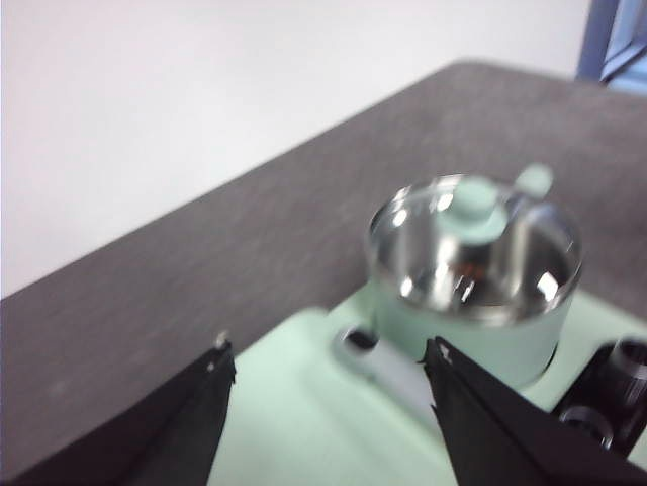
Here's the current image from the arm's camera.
the lid seen at (466,227) separation from fingertips: 9.4 inches.
